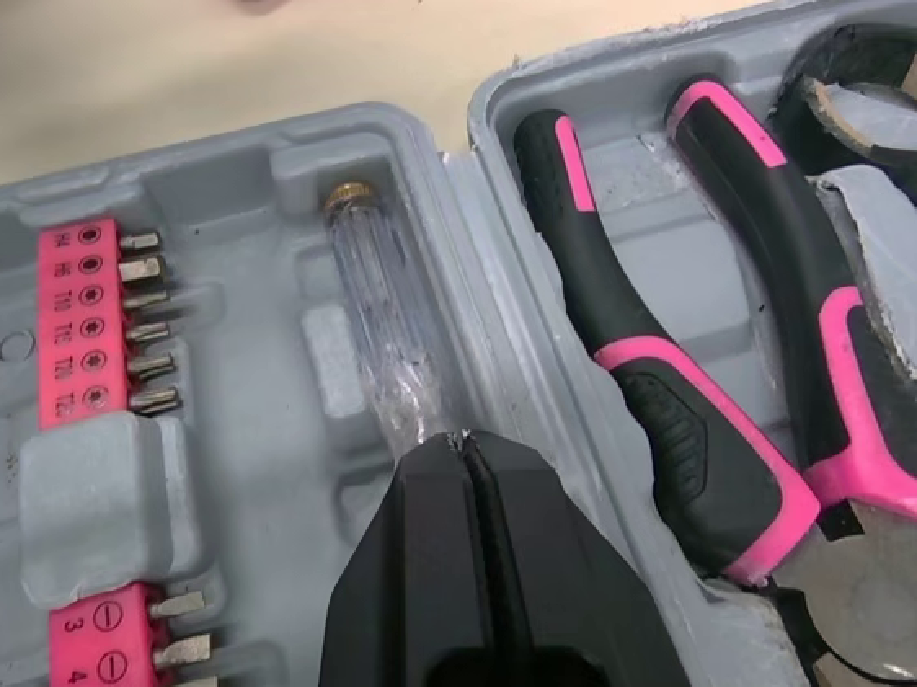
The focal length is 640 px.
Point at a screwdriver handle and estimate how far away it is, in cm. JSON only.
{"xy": [733, 501], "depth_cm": 10.2}
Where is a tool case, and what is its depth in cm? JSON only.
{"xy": [276, 457], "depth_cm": 11.9}
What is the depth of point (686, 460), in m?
0.11
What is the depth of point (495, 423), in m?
0.11
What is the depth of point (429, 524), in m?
0.07
